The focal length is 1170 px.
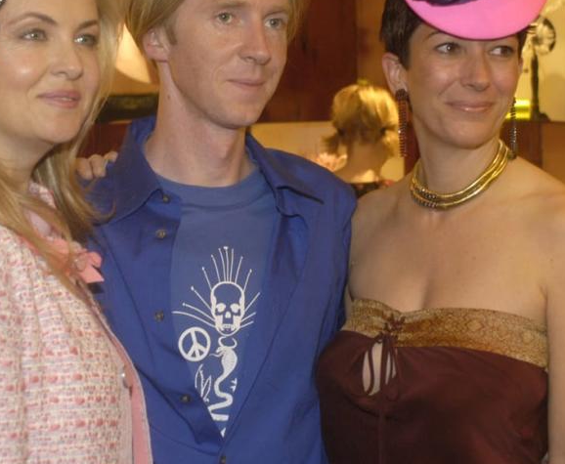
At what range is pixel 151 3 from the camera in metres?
2.31

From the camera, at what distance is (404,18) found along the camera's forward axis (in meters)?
2.28

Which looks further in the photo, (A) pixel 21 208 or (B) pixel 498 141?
(B) pixel 498 141

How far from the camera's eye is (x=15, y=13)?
66.5 inches

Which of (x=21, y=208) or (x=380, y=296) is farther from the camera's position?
(x=380, y=296)

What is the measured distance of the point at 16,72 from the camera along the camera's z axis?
1.68m

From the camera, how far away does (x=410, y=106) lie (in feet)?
7.75

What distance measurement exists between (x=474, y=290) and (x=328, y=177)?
469mm

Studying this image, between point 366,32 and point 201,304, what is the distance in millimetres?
3903

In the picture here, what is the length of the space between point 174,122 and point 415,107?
48cm

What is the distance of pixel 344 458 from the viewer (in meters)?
2.19

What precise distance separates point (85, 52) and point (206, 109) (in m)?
0.50

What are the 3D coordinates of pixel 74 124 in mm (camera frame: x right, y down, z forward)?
(-313, -162, 1749)

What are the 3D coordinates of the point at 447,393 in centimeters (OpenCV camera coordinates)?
(29, 28, 205)

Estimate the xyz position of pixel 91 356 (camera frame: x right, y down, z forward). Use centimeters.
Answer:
(-27, 17, 162)

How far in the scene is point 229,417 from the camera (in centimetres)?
210

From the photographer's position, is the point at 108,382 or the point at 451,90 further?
the point at 451,90

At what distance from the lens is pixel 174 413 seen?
6.81 feet

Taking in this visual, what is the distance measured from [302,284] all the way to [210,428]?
0.32 metres

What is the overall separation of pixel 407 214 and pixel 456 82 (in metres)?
0.30

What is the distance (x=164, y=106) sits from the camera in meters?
2.36
